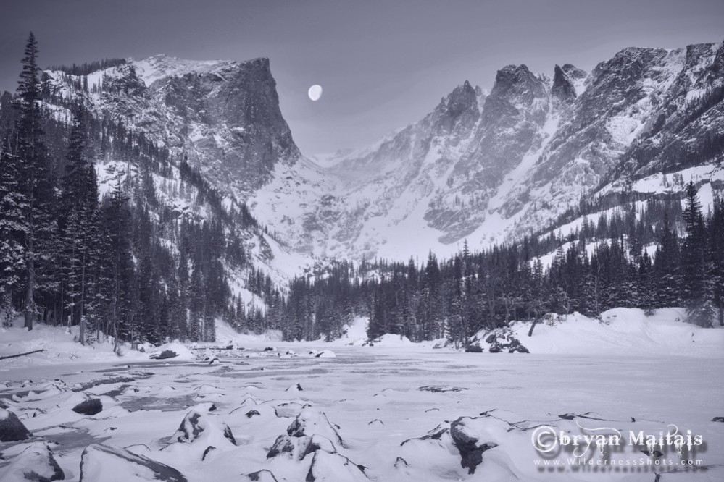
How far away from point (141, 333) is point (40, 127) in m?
35.1

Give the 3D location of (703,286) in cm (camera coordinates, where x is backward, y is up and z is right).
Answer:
(-6003, -672, 4988)

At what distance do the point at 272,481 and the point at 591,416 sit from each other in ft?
27.1

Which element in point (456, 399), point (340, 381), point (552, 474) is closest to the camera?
point (552, 474)

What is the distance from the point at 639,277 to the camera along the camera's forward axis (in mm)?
79312

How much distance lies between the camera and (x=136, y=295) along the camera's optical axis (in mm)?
60500

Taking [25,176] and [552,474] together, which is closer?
[552,474]

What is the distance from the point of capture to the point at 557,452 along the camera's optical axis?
24.8 ft

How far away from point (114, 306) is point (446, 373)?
133ft

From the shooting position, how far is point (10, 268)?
33.7 m

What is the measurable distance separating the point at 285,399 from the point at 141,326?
5699cm

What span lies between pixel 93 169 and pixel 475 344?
60258 mm

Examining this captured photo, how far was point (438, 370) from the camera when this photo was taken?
32.2m

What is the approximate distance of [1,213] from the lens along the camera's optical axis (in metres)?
34.1

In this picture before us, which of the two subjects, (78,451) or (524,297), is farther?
(524,297)

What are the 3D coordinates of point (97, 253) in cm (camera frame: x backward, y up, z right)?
(-4431, -137, -2853)

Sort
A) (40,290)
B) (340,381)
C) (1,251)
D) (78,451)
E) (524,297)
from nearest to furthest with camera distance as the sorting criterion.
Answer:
(78,451)
(340,381)
(1,251)
(40,290)
(524,297)

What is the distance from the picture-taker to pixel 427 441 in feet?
28.6

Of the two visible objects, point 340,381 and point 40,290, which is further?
point 40,290

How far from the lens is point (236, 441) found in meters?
9.87

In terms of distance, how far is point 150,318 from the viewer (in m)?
69.1

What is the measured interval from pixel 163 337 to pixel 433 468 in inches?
3166

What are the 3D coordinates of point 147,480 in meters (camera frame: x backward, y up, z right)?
(-6.22, -3.63, -3.25)
